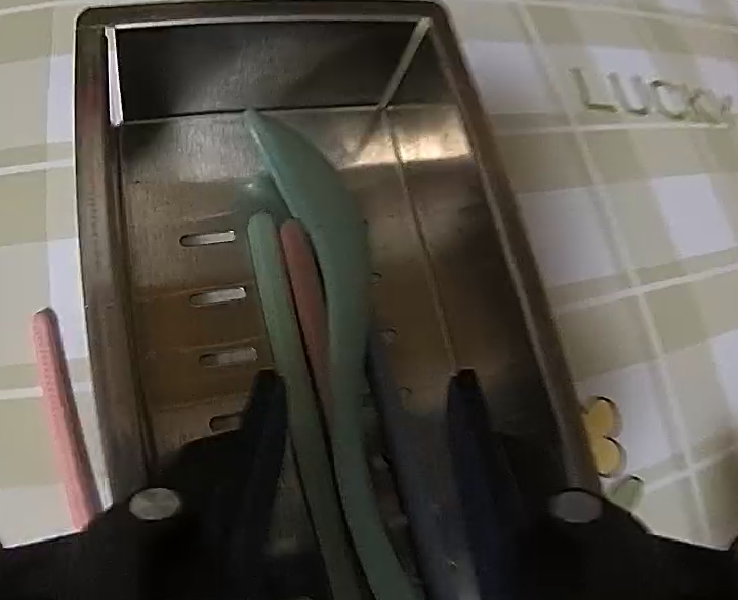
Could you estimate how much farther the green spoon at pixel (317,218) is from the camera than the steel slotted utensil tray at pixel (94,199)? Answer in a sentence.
The green spoon at pixel (317,218) sits deeper in the scene than the steel slotted utensil tray at pixel (94,199), by 51mm.

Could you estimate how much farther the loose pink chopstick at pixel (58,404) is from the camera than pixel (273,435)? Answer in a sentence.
The loose pink chopstick at pixel (58,404) sits deeper in the scene than pixel (273,435), by 36mm.

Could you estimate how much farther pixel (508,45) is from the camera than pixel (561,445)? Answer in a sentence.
Pixel (508,45) sits deeper in the scene than pixel (561,445), by 86mm.

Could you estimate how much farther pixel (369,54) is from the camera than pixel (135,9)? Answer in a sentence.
Pixel (369,54) sits deeper in the scene than pixel (135,9), by 32mm.

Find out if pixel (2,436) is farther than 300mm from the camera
no

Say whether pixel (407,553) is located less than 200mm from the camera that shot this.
yes

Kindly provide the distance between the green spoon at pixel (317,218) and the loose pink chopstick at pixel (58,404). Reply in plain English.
Straight-line distance, the green spoon at pixel (317,218) to the loose pink chopstick at pixel (58,404): 82mm.

